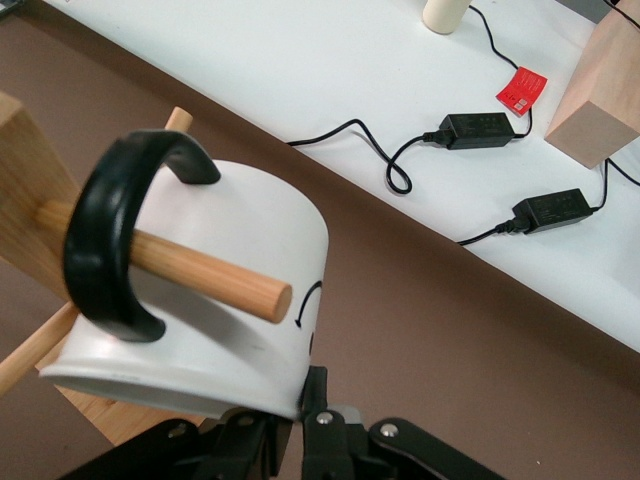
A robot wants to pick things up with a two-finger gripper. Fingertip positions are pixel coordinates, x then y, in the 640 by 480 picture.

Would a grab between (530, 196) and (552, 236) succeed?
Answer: Yes

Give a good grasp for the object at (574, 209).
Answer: [[532, 195], [556, 235]]

